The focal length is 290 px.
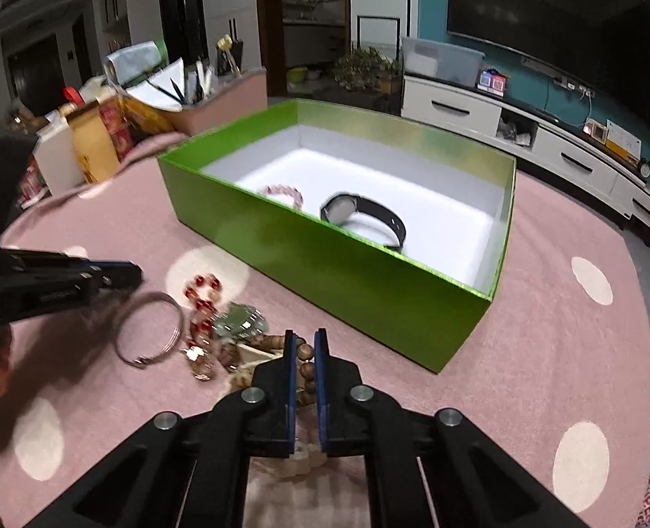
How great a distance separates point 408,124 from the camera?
27.3cm

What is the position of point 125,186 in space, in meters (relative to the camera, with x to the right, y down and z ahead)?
(-0.288, -0.115, 0.335)

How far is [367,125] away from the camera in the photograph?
302mm

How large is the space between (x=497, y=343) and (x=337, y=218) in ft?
0.539

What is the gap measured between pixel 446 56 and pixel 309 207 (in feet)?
5.351

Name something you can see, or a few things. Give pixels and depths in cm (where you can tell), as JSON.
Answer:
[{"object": "black watch", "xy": [357, 206], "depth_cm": 24.7}, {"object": "pink bracelet", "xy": [285, 192]}, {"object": "wooden bead bracelet", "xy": [306, 373]}]

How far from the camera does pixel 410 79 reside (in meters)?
1.393

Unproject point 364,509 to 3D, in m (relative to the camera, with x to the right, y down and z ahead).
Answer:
(0.023, 0.124, 0.105)

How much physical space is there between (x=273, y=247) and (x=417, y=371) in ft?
0.396

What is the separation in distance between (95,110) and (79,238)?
0.734 feet

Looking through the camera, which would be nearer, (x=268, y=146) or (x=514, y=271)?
(x=514, y=271)

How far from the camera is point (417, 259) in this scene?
0.227 metres

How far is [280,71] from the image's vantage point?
2355 millimetres

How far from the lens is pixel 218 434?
55mm

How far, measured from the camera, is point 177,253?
9.27 inches

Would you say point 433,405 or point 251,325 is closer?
point 433,405

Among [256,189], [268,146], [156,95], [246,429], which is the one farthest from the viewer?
[156,95]

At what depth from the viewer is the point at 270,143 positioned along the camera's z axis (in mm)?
333
